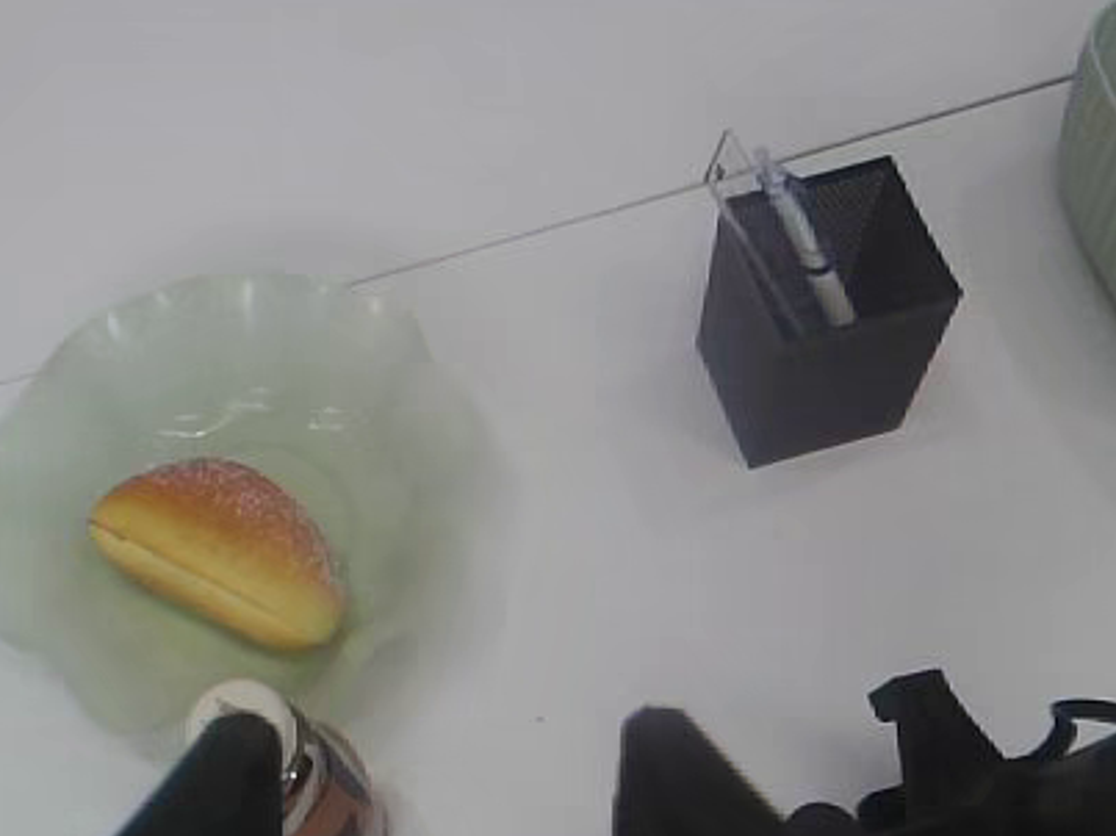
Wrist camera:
Could you figure out which of the pen holder near 823,397 and the coffee bottle near 308,806 is farther away?
[A] the coffee bottle
[B] the pen holder
B
What is the maximum extent of the bread near 217,552?
[A] 109 mm
[B] 38 mm
[C] 23 mm
[D] 65 mm
A
Can I get the width of the bread near 217,552?
[A] 90 mm
[B] 62 mm
B
How far does the plate near 87,455 sit from the coffee bottle near 308,806?
[A] 334 mm
[B] 479 mm
[C] 233 mm
C
